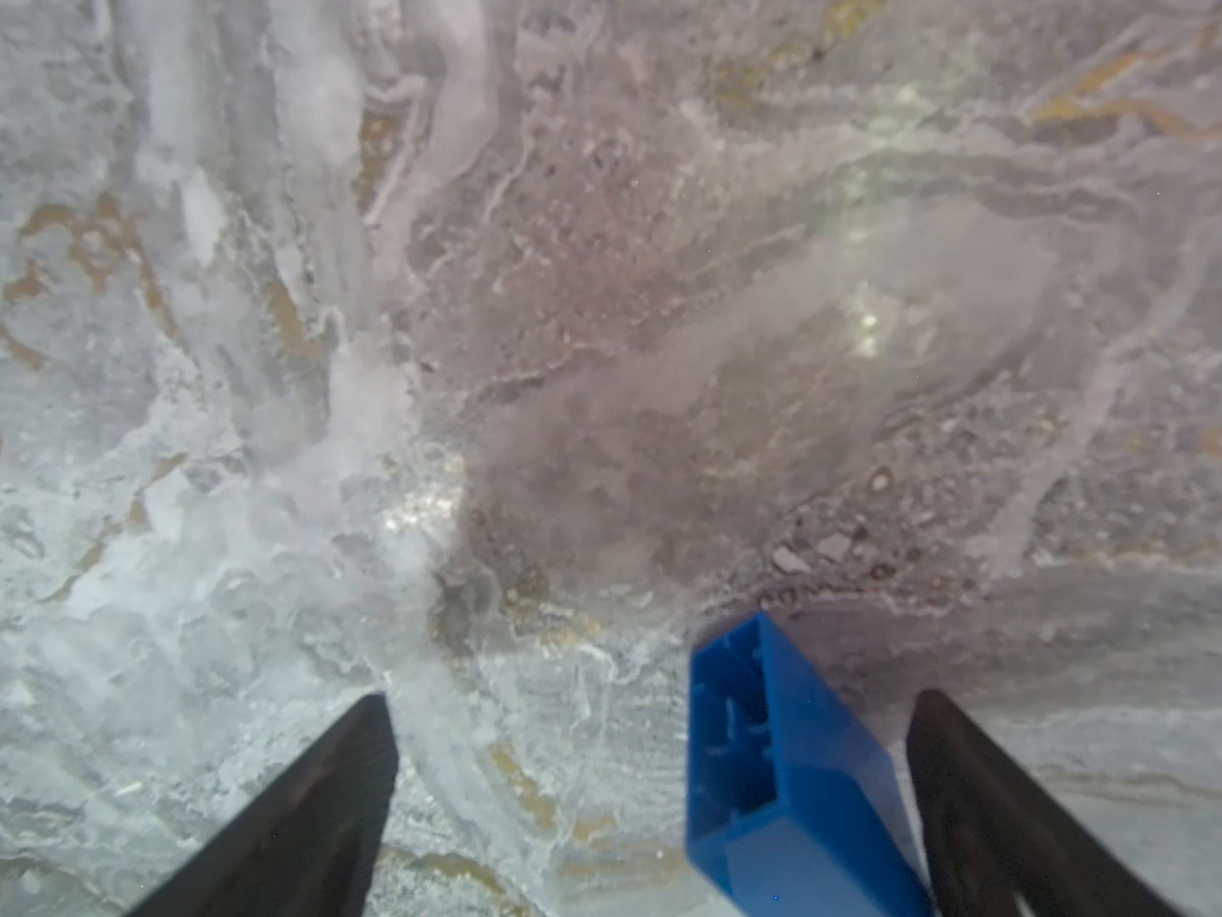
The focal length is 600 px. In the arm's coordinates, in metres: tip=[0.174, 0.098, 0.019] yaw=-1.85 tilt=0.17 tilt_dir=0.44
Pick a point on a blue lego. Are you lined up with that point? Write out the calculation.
Blue lego: pixel (790, 779)
Spot straight below the gripper: (646, 671)
Gap right in the image ≈ 0.020 m
Gap up in the image ≈ 0.013 m (measured parallel to the ground, though from here the point appears below the landing spot)
Image right, in the arm's axes = (cos(yaw), sin(yaw)) = (cos(-1.85), sin(-1.85)) = (-0.276, -0.961)
Image up, in the arm's axes = (-sin(yaw), cos(yaw)) = (0.961, -0.276)
Move = gap right * image right + gap up * image up = 0.020 * (-0.276, -0.961) + 0.013 * (0.961, -0.276) = (0.007, -0.023) m
Target = tip + move = (0.174, 0.098) + (0.007, -0.023) = (0.181, 0.075) m
Length of the move = sqrt(0.007^2 + (-0.023)^2) = 0.024 m
Lined up (within 0.02 m)? 0.024 >= 0.02, so no
